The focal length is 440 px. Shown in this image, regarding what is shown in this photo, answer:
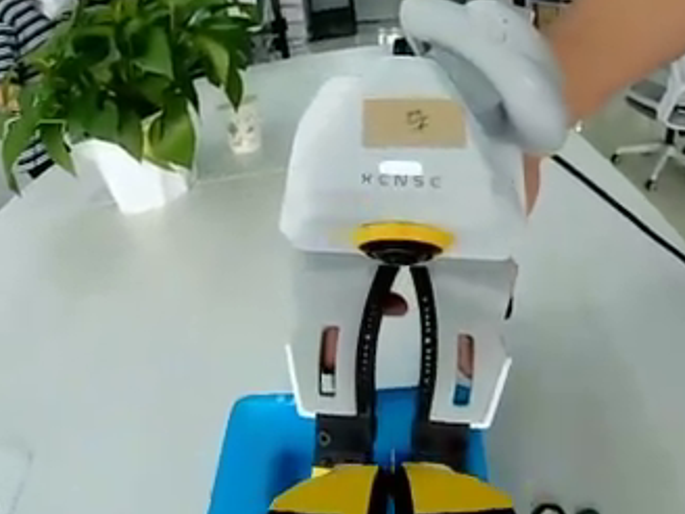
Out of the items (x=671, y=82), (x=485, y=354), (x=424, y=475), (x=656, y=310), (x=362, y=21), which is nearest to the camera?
(x=424, y=475)

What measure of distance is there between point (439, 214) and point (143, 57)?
0.426 metres

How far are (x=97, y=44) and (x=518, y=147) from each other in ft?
1.663

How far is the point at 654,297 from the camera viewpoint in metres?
0.284

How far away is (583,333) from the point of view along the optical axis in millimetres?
273

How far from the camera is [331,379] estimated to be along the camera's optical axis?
0.529 ft

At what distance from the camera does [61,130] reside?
0.452m

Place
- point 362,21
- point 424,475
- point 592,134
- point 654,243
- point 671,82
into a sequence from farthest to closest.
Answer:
point 362,21, point 592,134, point 671,82, point 654,243, point 424,475

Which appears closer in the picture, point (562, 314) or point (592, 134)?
point (562, 314)

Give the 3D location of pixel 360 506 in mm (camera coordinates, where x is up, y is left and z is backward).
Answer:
(-55, -3, -86)

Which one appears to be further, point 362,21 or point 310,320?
point 362,21

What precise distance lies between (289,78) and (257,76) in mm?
210

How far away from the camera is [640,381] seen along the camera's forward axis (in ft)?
0.748

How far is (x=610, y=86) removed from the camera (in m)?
0.193

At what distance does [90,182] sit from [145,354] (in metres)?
0.593

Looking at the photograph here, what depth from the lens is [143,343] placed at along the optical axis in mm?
347

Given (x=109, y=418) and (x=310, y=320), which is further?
(x=109, y=418)

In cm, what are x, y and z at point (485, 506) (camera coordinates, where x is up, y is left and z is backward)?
(-5.2, -2.9, -7.7)

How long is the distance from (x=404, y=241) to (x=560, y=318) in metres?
0.234

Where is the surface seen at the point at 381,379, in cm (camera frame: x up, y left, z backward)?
(-7.9, -2.4, -27.9)

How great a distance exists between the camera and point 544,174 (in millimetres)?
477

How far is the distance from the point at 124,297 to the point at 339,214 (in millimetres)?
379

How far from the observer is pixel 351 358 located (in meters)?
0.162
